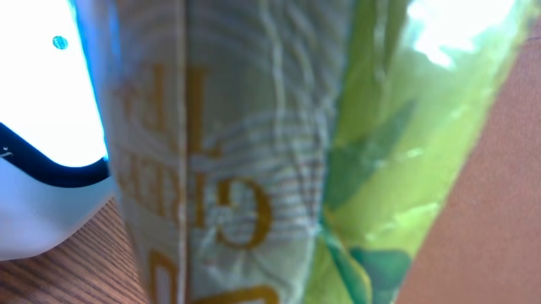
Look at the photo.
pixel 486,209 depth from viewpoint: 20.2 centimetres
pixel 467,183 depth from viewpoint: 19.3 centimetres
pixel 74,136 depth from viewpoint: 8.7 centimetres
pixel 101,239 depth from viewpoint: 15.4 centimetres
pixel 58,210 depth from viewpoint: 8.5 centimetres
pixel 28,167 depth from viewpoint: 7.7 centimetres
